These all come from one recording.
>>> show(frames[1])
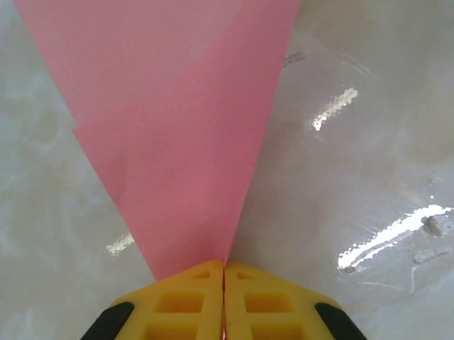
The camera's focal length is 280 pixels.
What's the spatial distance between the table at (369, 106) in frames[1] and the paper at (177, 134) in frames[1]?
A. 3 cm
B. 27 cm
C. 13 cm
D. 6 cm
D.
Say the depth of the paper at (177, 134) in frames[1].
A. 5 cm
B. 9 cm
B.
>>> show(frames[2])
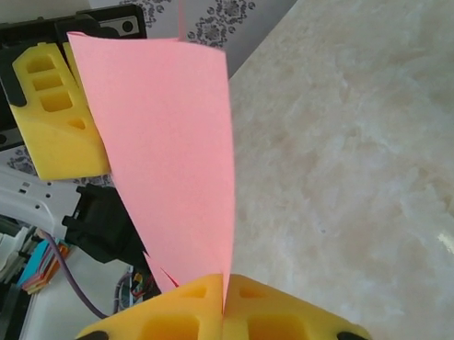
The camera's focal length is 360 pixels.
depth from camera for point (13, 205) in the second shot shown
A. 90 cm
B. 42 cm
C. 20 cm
B.
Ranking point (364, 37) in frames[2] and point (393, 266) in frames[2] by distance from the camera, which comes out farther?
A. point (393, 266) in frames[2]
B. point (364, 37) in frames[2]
B.
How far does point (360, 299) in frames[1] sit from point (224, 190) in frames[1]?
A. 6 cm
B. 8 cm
A.
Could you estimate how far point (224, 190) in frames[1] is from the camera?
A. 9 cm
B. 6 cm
A.
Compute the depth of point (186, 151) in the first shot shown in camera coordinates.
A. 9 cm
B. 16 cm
A.
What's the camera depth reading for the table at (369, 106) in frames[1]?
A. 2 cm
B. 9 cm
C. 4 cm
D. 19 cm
B.
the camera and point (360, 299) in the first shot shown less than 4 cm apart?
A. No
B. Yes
A.
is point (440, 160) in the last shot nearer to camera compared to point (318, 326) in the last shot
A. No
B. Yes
A.
